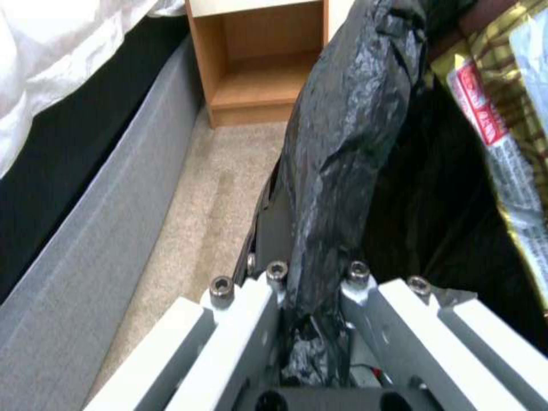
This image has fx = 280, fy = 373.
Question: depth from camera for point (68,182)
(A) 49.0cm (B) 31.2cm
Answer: (A)

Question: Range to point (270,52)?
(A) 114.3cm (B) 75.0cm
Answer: (A)

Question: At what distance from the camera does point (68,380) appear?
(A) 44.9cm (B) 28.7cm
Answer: (A)

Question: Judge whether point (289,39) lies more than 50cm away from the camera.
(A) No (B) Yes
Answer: (B)

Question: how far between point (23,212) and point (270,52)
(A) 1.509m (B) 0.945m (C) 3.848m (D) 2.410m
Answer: (B)

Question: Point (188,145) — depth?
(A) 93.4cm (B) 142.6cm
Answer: (A)

